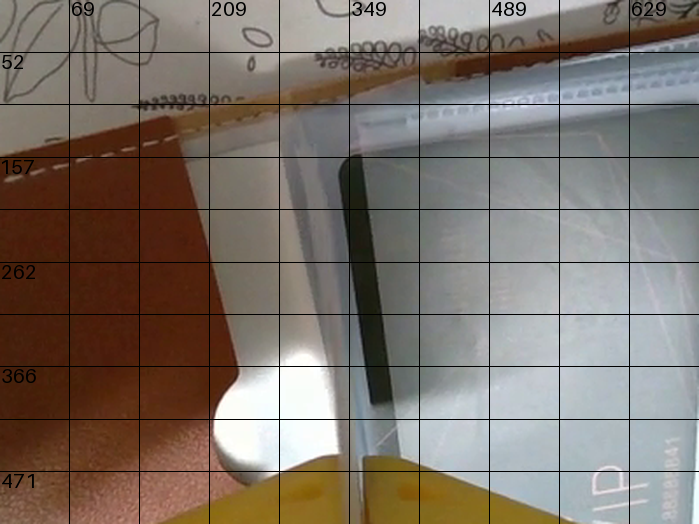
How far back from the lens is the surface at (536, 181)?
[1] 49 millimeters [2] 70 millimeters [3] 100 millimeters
3
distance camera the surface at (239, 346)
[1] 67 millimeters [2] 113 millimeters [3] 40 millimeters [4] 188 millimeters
2
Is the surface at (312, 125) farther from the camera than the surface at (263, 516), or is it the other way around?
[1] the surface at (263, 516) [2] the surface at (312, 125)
2
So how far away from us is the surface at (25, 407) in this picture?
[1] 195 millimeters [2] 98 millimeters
2
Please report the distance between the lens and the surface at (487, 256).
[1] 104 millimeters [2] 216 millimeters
1
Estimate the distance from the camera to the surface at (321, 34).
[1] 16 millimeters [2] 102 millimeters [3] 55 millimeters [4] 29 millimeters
2
